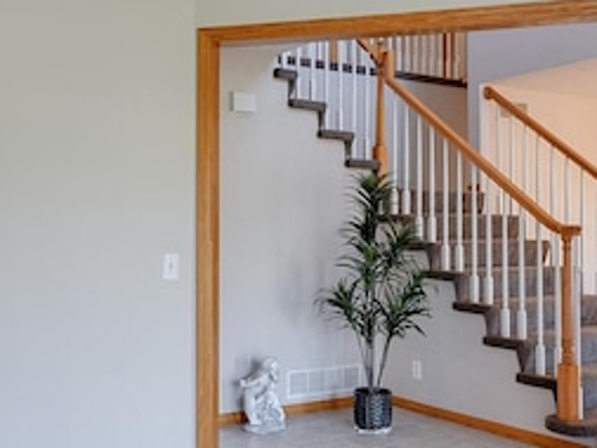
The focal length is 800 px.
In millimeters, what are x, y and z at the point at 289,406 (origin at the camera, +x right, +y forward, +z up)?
(-75, 5632, -1299)

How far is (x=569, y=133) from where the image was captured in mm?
7134

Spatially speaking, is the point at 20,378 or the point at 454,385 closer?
the point at 20,378

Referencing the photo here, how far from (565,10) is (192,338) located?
202 centimetres

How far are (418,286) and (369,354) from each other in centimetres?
57

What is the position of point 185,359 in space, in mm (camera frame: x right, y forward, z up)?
(-503, 3481, -599)

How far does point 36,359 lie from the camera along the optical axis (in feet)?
10.1

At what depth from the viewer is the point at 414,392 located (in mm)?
5709

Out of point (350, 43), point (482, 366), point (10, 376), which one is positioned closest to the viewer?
point (10, 376)

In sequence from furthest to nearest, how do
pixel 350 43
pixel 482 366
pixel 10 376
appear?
pixel 350 43 → pixel 482 366 → pixel 10 376

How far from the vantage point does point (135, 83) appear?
11.1ft

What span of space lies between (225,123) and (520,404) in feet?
8.56

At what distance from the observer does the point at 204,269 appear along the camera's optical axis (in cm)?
350

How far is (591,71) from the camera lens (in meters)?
6.17

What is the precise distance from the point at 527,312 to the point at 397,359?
1.07 metres

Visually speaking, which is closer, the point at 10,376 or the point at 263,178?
the point at 10,376

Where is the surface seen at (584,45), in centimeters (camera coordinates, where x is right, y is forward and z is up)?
(196, 570, 122)

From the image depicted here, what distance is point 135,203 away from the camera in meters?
3.36

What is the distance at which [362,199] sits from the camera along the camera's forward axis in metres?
5.54

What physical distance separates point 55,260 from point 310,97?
10.2 ft

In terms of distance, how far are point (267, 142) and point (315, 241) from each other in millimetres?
800

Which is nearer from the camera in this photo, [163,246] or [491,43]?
[163,246]

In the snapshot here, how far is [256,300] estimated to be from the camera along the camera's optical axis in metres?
5.51
